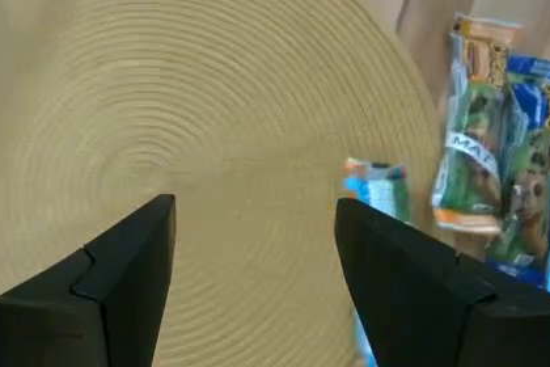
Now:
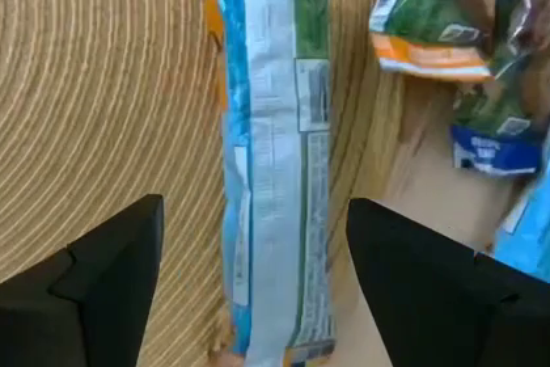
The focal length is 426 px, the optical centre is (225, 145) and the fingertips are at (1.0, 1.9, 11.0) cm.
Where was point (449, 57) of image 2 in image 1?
[478, 221]
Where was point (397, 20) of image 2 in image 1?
[446, 200]
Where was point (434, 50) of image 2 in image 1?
[469, 217]
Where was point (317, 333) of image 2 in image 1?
out of view
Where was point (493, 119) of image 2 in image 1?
[509, 255]
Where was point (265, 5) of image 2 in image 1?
[379, 195]
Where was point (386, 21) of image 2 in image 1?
[441, 201]
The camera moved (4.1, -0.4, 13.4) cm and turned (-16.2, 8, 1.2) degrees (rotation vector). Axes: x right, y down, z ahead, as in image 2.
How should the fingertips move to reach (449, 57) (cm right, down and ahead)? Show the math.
In image 1: (478, 221)
Lens distortion: small
Corrected for the turn = (478, 221) rotated by (16.2, -8, -1.2) degrees = (402, 94)
Shift in x = 402 - 449 = -47 px
Pixels from centre = 402 - 225 = 177 px
Depth = (focal length · move right - pixels from centre · move ahead) / shift = (426 · 4.1 - 177 · 13.4) / (-47) = (1746.6 - 2371.8) / (-47) = -625.2 / (-47) = 13.3 cm
Right of the camera = (x - centre x) · depth / focal length = (449 - 225) · 13.3 / 426 = 7.0 cm
Down from the camera = (y - centre y) · depth / focal length = (57 - 145) · 13.3 / 426 = -2.7 cm
Offset = (right, down, depth) - fingertips = (7.0, -2.7, 13.3) - (1.0, 1.9, 11.0) = (6.0, -4.6, 2.3) cm
Between the fingers? no
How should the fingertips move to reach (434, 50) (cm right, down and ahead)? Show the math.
In image 1: (469, 217)
Lens distortion: small
Corrected for the turn = (469, 217) rotated by (16.2, -8, -1.2) degrees = (394, 91)
Shift in y = 91 - 50 = 41 px
Pixels from centre = 91 - 145 = -54 px
Depth = (focal length · move down - pixels from centre · move ahead) / shift = (426 · (-0.4) - (-54) · 13.4) / 41 = (-170.4 - (-723.6)) / 41 = 553.2 / 41 = 13.5 cm
Right of the camera = (x - centre x) · depth / focal length = (434 - 225) · 13.5 / 426 = 6.6 cm
Down from the camera = (y - centre y) · depth / focal length = (50 - 145) · 13.5 / 426 = -3.0 cm
Offset = (right, down, depth) - fingertips = (6.6, -3.0, 13.5) - (1.0, 1.9, 11.0) = (5.6, -4.9, 2.5) cm
Between the fingers? no
